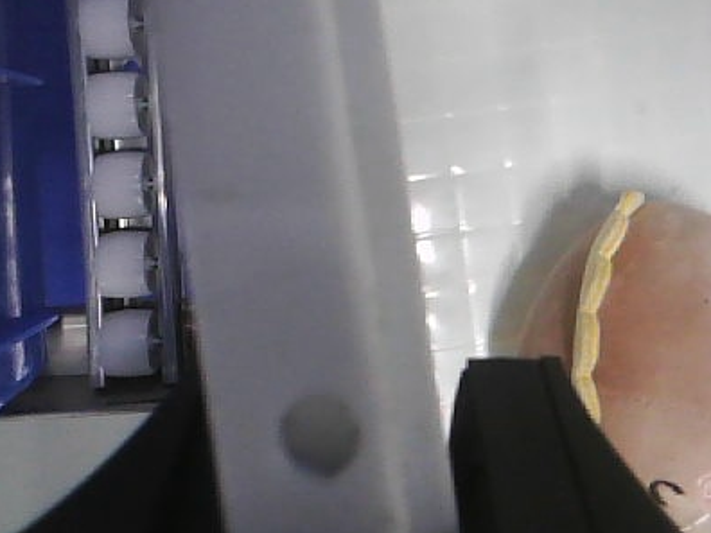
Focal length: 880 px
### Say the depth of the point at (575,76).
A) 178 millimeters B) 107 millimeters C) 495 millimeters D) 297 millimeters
D

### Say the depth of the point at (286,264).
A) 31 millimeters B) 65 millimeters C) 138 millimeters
B

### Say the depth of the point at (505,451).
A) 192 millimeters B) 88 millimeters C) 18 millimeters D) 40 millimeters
B

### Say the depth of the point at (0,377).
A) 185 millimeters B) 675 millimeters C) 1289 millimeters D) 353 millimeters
D

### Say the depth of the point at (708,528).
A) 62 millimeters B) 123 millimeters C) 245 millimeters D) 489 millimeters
C

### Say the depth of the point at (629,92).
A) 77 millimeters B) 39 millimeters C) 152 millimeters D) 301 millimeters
D

